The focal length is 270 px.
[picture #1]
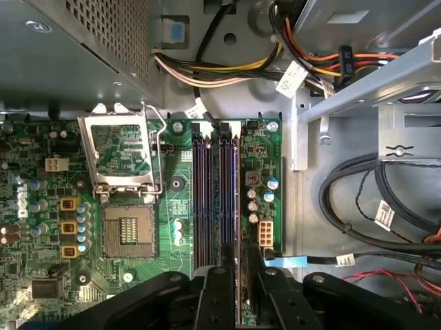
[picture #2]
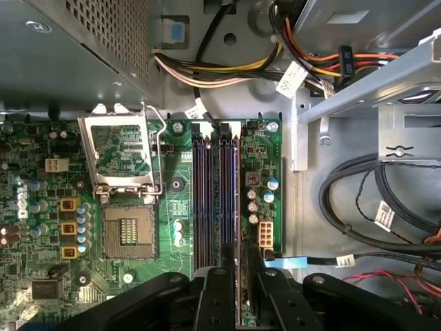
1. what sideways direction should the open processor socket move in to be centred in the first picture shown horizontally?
Right.
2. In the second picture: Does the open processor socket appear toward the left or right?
Left.
